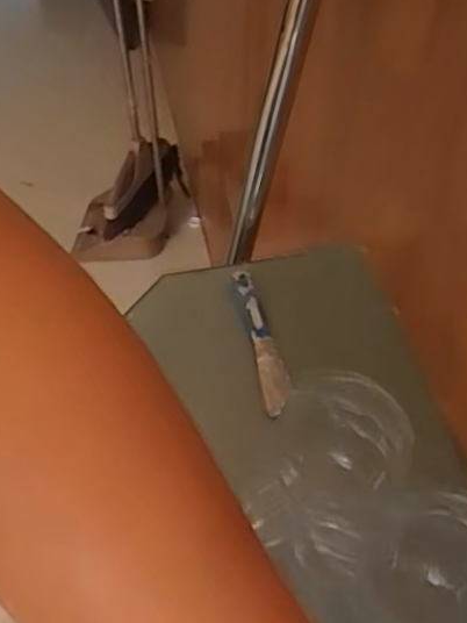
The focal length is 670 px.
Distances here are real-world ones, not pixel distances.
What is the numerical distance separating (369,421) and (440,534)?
0.077m

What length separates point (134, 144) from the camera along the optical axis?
1.675 metres

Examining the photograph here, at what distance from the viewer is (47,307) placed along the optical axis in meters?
0.214

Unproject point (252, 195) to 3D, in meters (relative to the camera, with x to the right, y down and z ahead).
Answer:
(0.018, -0.111, 0.637)

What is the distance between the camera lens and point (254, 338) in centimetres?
54.8

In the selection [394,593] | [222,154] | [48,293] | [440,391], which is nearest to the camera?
[48,293]

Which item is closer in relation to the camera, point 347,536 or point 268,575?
point 268,575

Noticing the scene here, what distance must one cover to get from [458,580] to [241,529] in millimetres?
271

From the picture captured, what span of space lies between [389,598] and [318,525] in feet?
0.265

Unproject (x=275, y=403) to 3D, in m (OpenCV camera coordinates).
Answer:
(0.032, 0.070, 0.516)

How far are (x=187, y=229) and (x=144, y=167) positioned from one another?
0.238 metres

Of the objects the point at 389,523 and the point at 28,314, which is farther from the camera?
the point at 389,523

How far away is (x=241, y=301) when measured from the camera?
0.575m

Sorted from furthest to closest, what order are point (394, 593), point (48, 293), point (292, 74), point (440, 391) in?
point (292, 74), point (440, 391), point (394, 593), point (48, 293)

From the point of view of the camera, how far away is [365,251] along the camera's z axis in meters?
0.605

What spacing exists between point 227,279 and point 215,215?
131.2 centimetres

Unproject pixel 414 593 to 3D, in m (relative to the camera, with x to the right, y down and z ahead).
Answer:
(0.111, 0.172, 0.427)

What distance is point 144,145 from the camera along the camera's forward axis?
5.501 feet

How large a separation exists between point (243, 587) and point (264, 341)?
1.185 ft

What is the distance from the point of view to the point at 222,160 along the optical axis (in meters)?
1.786

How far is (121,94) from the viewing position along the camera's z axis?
1655 millimetres

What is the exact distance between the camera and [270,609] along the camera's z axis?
0.191 m

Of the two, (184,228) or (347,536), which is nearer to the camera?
(347,536)
